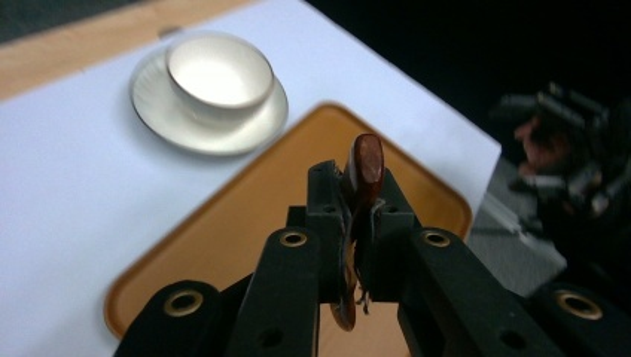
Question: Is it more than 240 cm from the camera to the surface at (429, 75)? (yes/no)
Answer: no

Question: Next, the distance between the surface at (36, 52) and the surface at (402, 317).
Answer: 52.3 cm

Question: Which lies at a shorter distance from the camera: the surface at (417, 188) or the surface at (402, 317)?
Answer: the surface at (402, 317)

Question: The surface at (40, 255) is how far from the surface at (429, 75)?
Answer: 126.7 cm

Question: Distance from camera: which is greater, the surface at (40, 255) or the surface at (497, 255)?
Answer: the surface at (497, 255)

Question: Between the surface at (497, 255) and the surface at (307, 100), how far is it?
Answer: 115.7 cm

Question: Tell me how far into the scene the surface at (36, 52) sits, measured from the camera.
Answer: 39.8 cm

